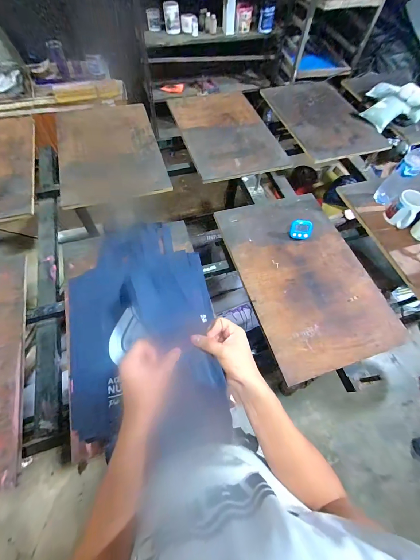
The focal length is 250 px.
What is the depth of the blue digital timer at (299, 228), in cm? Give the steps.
Edges: (289, 229), (313, 229)
Physical span ≈ 7.8 cm
Apparent span = 313 - 289 = 24 px
Depth = focal length · physical span / apparent span = 250 · 7.8 / 24 = 81.2 cm
